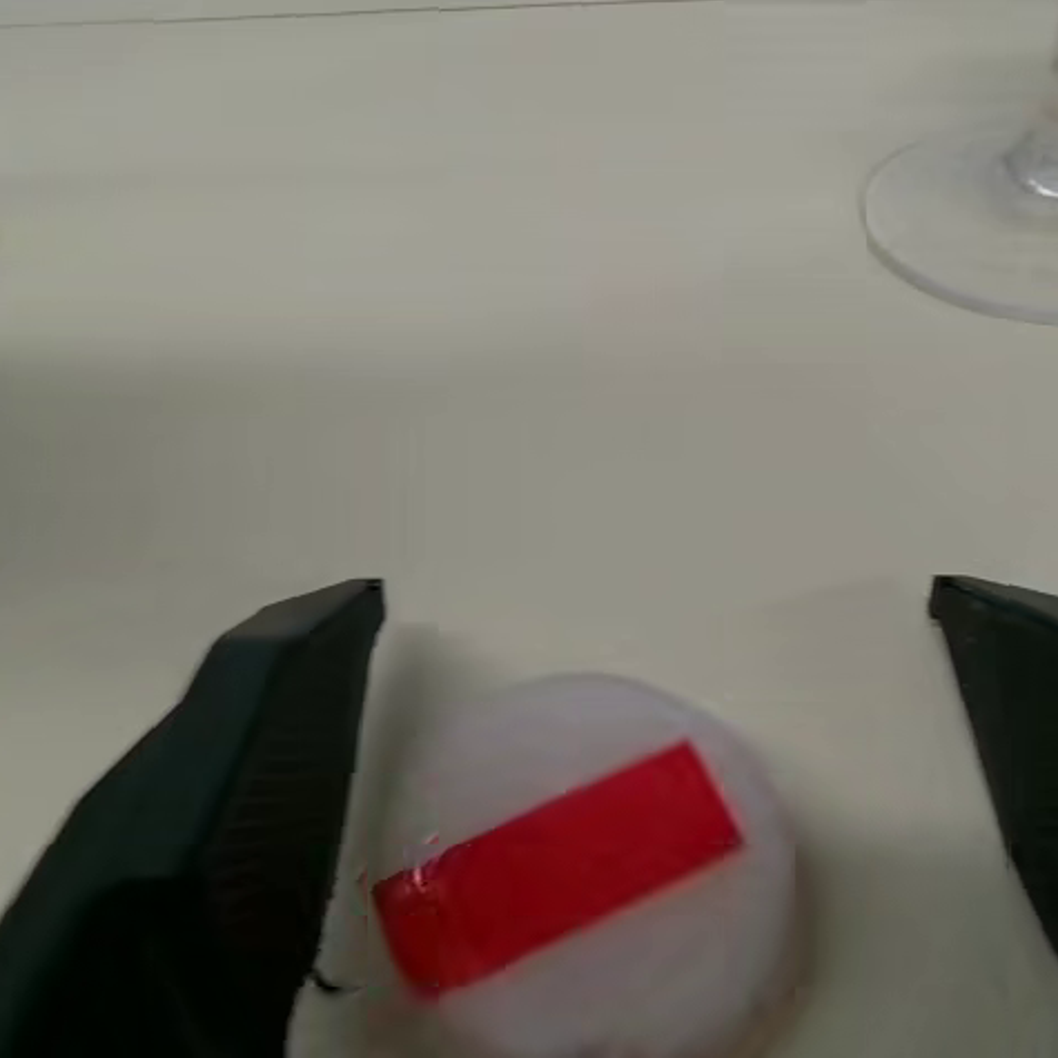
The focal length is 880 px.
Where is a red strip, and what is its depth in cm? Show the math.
Pixel: (598, 847)
Edge pixels: (393, 949), (716, 793)
Size in pixels = sqrt((716 - 393)^2 + (949 - 793)^2) = 359 px
Physical size: about 3.4 cm
Distance = focal length * physical size / size in pixels = 880 * 3.4 / 359 = 8.3 cm
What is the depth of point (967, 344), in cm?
15.8
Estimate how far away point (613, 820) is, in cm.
8.6
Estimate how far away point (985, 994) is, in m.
0.082
